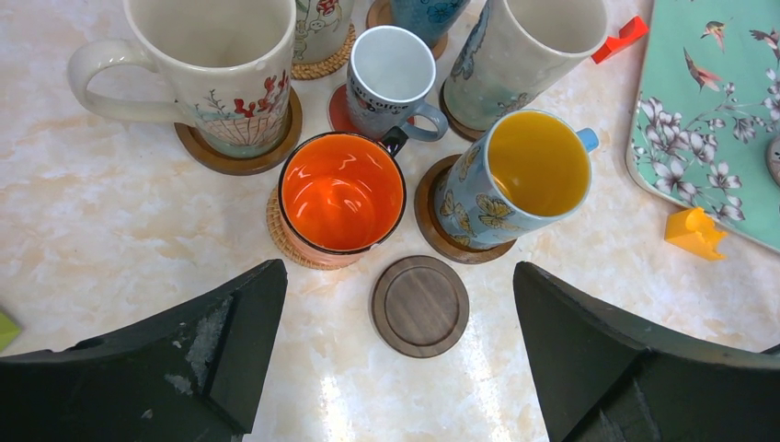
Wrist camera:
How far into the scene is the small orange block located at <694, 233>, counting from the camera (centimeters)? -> Approx. 41.6 cm
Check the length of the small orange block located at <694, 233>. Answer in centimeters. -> Approx. 6.1 cm
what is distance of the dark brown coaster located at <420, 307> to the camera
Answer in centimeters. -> Approx. 35.4 cm
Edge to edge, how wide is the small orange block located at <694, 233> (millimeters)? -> Approx. 44 mm
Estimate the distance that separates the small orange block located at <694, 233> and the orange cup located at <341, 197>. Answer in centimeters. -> Approx. 37.1 cm
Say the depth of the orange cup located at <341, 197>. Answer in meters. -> Approx. 0.356 m
